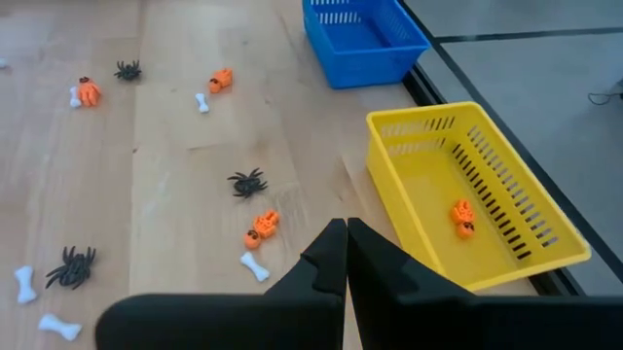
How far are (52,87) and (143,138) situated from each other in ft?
0.406

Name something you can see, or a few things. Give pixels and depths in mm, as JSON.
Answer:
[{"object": "yellow bin", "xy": [467, 194], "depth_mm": 295}]

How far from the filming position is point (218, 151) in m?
0.299

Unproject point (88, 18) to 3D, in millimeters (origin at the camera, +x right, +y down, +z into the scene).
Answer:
(-283, -197, 392)

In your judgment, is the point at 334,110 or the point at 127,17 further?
the point at 127,17

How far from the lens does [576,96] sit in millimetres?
1863

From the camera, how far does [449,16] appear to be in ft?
7.471

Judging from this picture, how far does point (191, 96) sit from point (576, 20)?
321.9cm

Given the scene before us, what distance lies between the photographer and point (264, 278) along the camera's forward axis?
0.782ft

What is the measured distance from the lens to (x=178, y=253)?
0.243 metres

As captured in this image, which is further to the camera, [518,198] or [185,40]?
[185,40]

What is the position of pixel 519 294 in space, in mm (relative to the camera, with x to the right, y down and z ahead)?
(164, 94, 251)

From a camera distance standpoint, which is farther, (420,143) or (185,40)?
(185,40)

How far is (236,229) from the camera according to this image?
26.0 centimetres

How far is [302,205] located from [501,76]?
2.088 meters

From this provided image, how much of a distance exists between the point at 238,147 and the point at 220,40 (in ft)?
0.575

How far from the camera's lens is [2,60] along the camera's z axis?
1.093 ft

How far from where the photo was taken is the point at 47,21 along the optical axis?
14.95 inches
